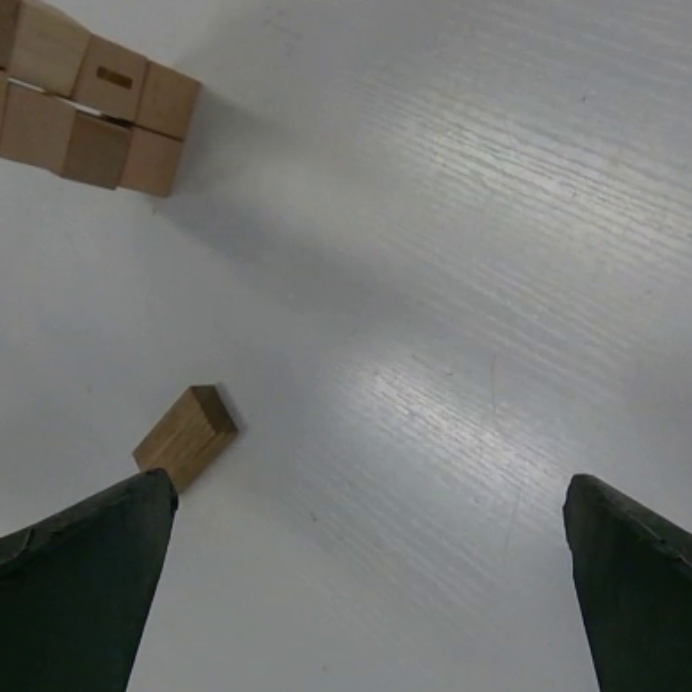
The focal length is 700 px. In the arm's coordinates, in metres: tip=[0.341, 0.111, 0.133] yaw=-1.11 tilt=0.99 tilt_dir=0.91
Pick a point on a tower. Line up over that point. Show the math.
Tower: at (40, 84)
Where the gripper would land: (565, 445)
Gap right in the picture ≈ -0.198 m
Gap up in the picture ≈ 0.146 m
Picture right, in the arm's axes = (cos(yaw), sin(yaw)) = (cos(-1.11), sin(-1.11)) = (0.445, -0.896)
Picture up, in the arm's axes = (-sin(yaw), cos(yaw)) = (0.896, 0.445)
Move = gap right * picture right + gap up * picture up = -0.198 * (0.445, -0.896) + 0.146 * (0.896, 0.445) = (0.043, 0.242) m
New position = tip + move = (0.341, 0.111) + (0.043, 0.242) = (0.384, 0.353) m
Distance to move = sqrt(0.043^2 + 0.242^2) = 0.246 m
Lined up before moving (within 0.02 m)? 0.246 >= 0.02, so no
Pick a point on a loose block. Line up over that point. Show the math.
Loose block: at (182, 436)
Where the gripper would land: (565, 445)
Gap right in the picture ≈ -0.186 m
Gap up in the picture ≈ -0.005 m
Picture right, in the arm's axes = (cos(yaw), sin(yaw)) = (cos(-1.11), sin(-1.11)) = (0.445, -0.896)
Picture up, in the arm's axes = (-sin(yaw), cos(yaw)) = (0.896, 0.445)
Move = gap right * picture right + gap up * picture up = -0.186 * (0.445, -0.896) + (-0.005) * (0.896, 0.445) = (-0.087, 0.164) m
New position = tip + move = (0.341, 0.111) + (-0.087, 0.164) = (0.254, 0.275) m
Distance to move = sqrt((-0.087)^2 + 0.164^2) = 0.186 m
Lined up before moving (within 0.02 m)? 0.186 >= 0.02, so no
